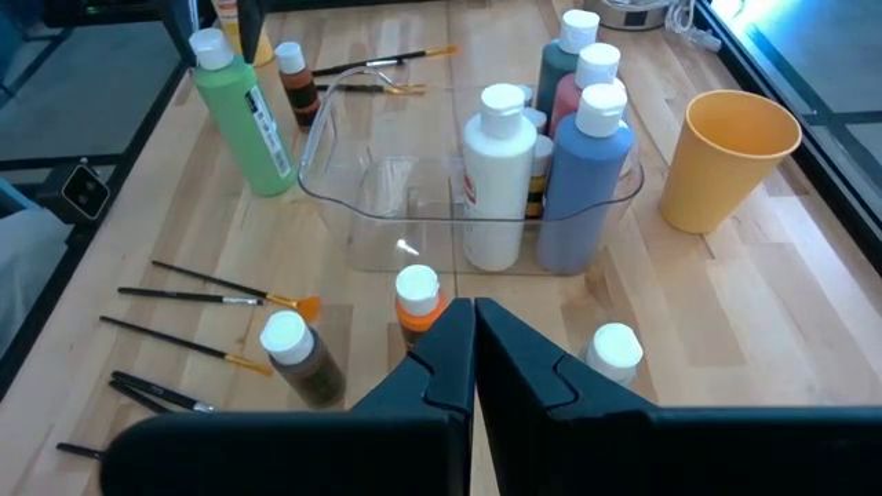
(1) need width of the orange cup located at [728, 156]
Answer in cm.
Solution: 7.9
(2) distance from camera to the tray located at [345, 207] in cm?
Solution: 33.9
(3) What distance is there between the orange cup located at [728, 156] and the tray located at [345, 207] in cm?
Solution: 28.8
